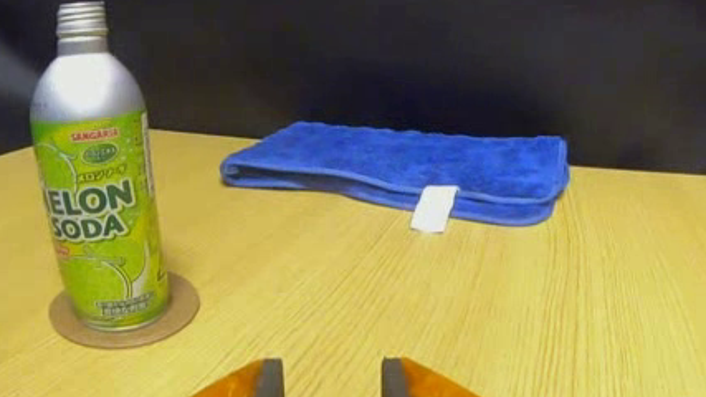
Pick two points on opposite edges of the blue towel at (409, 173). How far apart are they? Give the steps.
Physical size ≈ 37.5 cm
Endpoints: (224, 163), (565, 182)
Apparent size = √((565 - 224)² + (182 - 163)²) = 342 px
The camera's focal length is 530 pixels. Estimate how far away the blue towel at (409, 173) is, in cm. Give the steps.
Depth = focal length × physical size / apparent size = 530 × 37.5 / 342 = 58.1 cm
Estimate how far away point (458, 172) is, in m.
0.538
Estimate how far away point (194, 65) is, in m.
0.724
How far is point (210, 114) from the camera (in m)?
0.758
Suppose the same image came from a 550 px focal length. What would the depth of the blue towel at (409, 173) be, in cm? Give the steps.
Depth = focal length × physical size / apparent size = 550 × 37.5 / 342 = 60.3 cm
